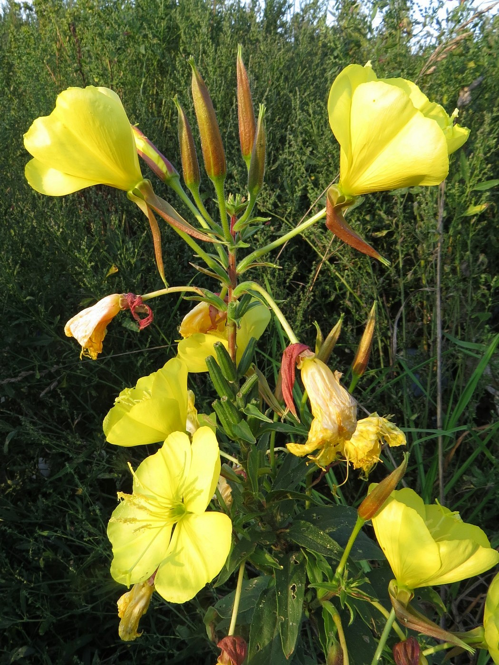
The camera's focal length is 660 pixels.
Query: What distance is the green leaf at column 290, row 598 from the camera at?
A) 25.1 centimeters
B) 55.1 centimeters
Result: A
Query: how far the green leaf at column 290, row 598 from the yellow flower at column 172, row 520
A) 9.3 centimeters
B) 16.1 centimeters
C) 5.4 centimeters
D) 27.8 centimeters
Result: C
